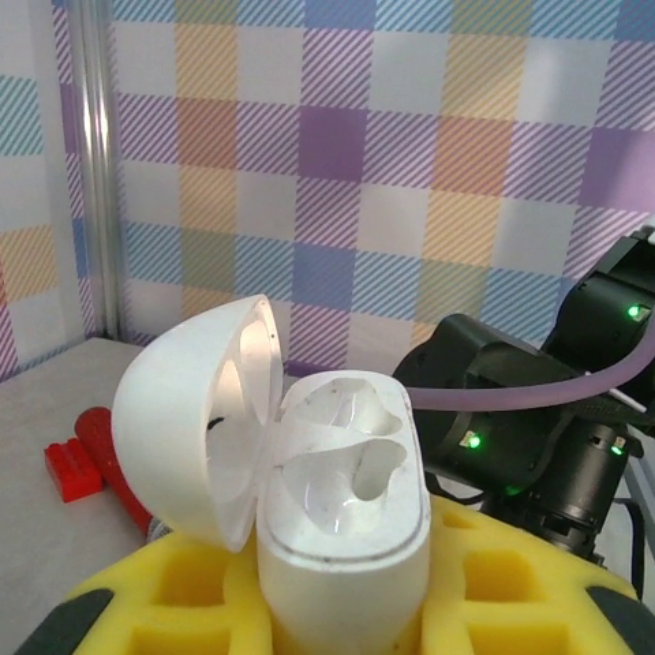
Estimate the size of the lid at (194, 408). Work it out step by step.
Actual span ≈ 2.9 cm
Edge pixels: (169, 526), (217, 307)
Span in pixels = sqrt((217 - 169)^2 + (526 - 307)^2) = 224 px
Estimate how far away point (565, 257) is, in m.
0.655
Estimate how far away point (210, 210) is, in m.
0.758
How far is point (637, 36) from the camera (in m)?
0.566
